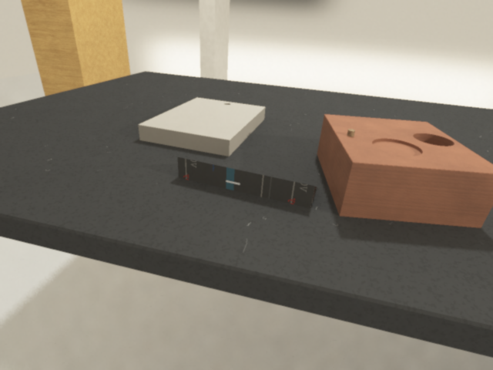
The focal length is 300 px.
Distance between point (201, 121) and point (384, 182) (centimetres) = 29.5 centimetres
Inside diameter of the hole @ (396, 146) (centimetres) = 5.1 centimetres
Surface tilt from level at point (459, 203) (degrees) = 90°
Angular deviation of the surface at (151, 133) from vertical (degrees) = 0°
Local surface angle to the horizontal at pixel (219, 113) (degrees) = 0°
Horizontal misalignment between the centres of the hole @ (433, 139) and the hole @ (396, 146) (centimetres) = 6.6 centimetres
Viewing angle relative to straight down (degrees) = 61°
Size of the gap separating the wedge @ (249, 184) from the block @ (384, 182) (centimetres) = 1.5 centimetres
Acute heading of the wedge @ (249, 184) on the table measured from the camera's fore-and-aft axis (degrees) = 72°
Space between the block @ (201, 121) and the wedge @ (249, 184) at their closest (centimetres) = 3.5 centimetres
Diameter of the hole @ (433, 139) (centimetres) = 4.3 centimetres
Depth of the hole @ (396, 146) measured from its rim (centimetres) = 0.4 centimetres
